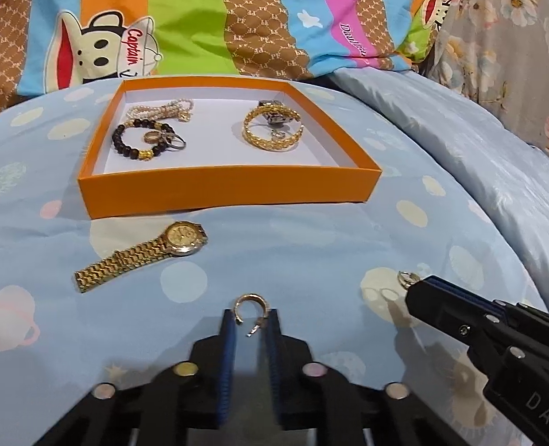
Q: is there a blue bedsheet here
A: Yes
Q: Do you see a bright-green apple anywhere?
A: No
